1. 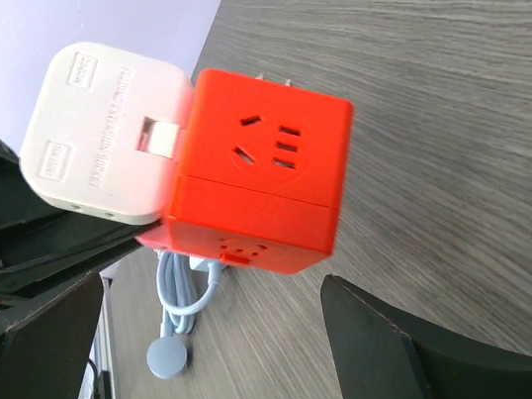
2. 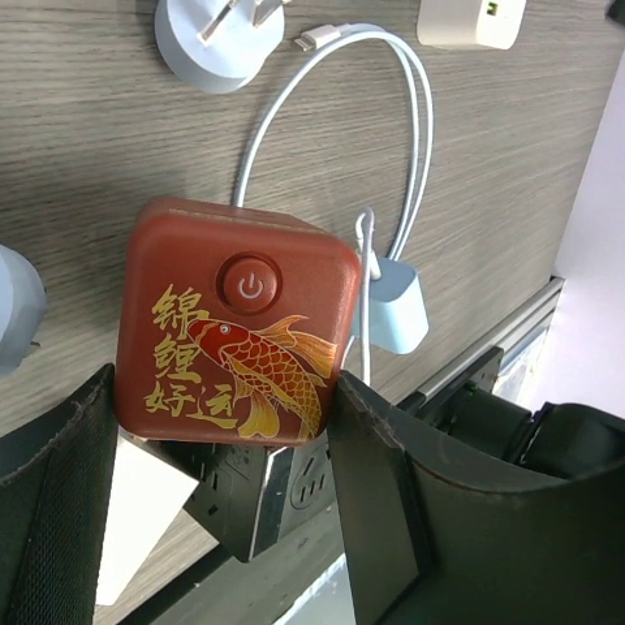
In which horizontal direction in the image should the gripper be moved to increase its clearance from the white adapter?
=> left
